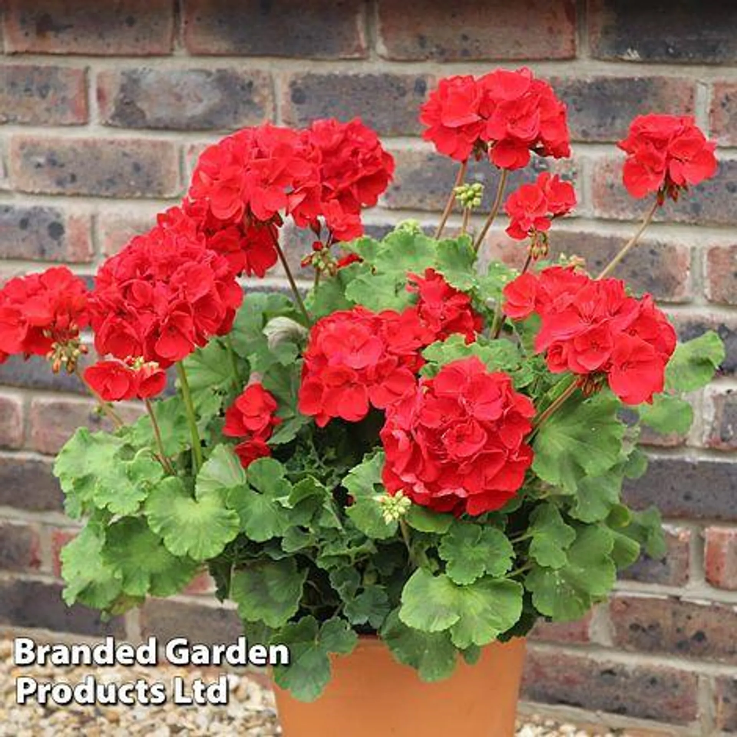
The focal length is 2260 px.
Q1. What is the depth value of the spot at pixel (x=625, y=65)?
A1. About 92.3in from the camera.

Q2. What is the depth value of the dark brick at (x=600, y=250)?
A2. About 94.6in from the camera.

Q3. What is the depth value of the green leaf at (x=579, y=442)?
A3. About 76.9in from the camera.

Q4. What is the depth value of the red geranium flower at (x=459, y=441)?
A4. About 72.5in from the camera.

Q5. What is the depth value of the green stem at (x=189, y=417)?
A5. About 79.4in from the camera.

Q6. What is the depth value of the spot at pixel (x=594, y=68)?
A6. About 92.7in from the camera.

